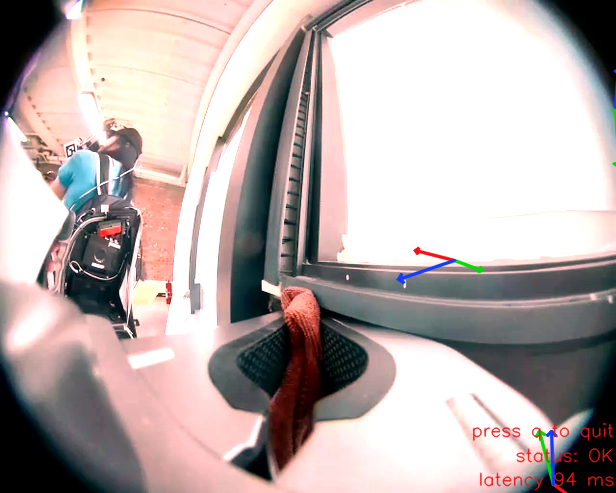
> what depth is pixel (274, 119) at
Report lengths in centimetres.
15.7 cm
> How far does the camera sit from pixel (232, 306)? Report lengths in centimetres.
12.5 cm
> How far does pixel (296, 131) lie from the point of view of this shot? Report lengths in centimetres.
14.0 cm
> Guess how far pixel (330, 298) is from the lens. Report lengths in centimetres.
8.9 cm
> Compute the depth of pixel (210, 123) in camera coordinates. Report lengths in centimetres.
127.3 cm
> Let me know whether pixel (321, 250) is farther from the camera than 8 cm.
Yes
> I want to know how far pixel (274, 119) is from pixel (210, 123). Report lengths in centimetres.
204.1 cm
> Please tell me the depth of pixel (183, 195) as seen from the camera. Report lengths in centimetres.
252.8 cm
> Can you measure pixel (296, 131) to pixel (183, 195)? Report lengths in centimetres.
372.4 cm
